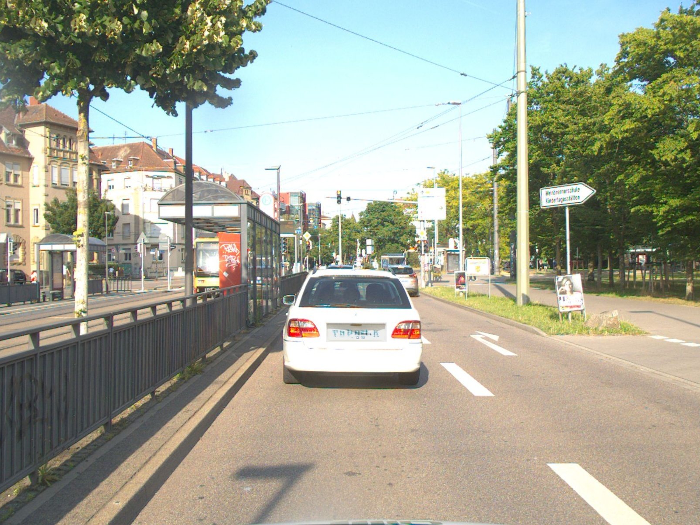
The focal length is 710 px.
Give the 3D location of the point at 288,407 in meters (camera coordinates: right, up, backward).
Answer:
(-0.68, -1.52, -7.75)

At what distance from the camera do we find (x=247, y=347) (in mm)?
12319

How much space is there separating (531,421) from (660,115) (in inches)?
667

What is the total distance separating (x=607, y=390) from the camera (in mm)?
9015

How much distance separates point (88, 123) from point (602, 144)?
759 inches

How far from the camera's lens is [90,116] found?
6668 millimetres

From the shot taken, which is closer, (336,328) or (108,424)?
(108,424)

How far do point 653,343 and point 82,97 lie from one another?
11524mm

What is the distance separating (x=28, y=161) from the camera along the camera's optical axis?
72.8 meters

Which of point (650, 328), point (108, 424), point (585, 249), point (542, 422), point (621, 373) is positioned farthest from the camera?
point (585, 249)

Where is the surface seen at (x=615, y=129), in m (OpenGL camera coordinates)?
(8.16, 3.89, -21.69)

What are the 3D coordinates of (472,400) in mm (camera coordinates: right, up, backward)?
(1433, -1533, -8254)

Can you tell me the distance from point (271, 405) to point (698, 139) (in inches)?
743

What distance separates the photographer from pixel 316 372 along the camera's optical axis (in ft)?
26.7

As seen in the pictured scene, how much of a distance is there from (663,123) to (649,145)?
3.19 metres

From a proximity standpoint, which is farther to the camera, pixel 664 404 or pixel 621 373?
pixel 621 373

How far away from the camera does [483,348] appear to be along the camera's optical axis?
13.9 m

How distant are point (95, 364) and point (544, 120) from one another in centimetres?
3087

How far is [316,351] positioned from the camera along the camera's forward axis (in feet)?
26.6

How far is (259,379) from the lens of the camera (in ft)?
31.6

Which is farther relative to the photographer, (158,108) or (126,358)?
(158,108)

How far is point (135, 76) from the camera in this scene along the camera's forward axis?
7.02 meters

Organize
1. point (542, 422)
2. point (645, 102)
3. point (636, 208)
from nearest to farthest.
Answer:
1. point (542, 422)
2. point (645, 102)
3. point (636, 208)
